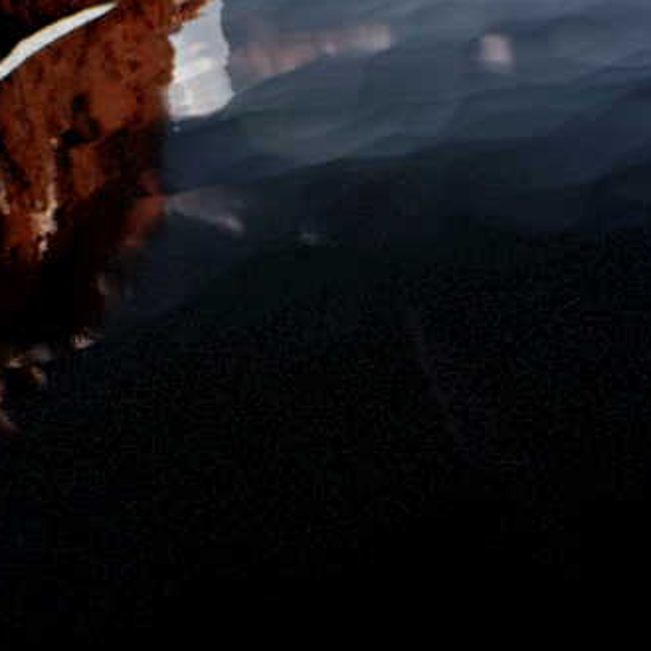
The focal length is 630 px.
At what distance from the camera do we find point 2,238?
14.7 metres

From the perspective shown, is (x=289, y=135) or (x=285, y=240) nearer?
(x=285, y=240)

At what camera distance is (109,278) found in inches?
509

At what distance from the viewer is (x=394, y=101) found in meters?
17.5

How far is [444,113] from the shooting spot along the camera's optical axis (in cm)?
1653

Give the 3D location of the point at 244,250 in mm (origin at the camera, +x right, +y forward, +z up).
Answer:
(-1614, 12984, 1536)

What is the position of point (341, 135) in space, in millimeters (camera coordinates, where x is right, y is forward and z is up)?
(442, 16332, 4876)

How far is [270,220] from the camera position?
13.7m

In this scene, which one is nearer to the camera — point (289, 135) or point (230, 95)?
point (289, 135)

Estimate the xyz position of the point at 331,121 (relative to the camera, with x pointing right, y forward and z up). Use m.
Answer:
(0.20, 17.08, 5.46)

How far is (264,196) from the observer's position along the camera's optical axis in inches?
570

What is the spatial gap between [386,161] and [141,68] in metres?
11.8

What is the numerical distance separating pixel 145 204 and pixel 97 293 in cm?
329

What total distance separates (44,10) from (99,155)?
14.1m

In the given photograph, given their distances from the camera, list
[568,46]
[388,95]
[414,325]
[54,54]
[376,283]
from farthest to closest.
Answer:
1. [54,54]
2. [568,46]
3. [388,95]
4. [376,283]
5. [414,325]

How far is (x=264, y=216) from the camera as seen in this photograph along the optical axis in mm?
13842

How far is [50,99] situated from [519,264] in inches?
662

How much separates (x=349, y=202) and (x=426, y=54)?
894 cm

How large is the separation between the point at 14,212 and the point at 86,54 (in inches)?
454

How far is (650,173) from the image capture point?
13.1m

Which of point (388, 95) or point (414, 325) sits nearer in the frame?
point (414, 325)

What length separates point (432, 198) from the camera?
13454mm

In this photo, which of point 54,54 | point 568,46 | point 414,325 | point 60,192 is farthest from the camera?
point 54,54
